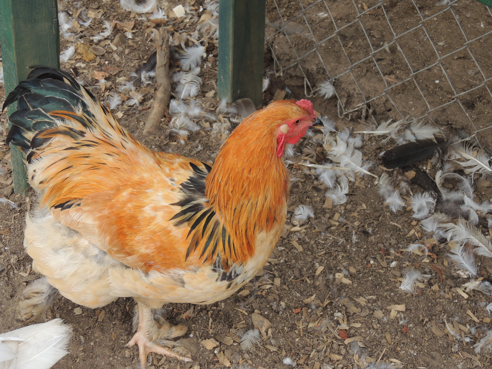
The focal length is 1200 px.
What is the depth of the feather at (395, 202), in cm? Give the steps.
Edge pixels: (399, 190), (385, 205)
Real span: about 3.9 cm
Span in pixels = sqrt((399 - 385)^2 + (205 - 190)^2) = 21 px
Distance from the camera = focal length * real span / span in pixels = 1200 * 3.9 / 21 = 222.9 cm
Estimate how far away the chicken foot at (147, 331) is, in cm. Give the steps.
Edge pixels: (138, 302), (192, 361)
Real span: about 12.7 cm
Span in pixels = sqrt((192 - 138)^2 + (361 - 302)^2) = 80 px
Distance from the camera = focal length * real span / span in pixels = 1200 * 12.7 / 80 = 190.5 cm
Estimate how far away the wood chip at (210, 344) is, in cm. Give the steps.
Edge pixels: (200, 342), (218, 343)
Real span: about 3.0 cm
Span in pixels = sqrt((218 - 200)^2 + (343 - 342)^2) = 18 px
Distance from the camera = focal length * real span / span in pixels = 1200 * 3.0 / 18 = 200.0 cm
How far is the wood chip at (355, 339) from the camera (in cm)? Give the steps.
Edge pixels: (344, 341), (363, 338)
Real span: about 3.3 cm
Span in pixels = sqrt((363 - 344)^2 + (341 - 338)^2) = 19 px
Distance from the camera = focal length * real span / span in pixels = 1200 * 3.3 / 19 = 208.4 cm
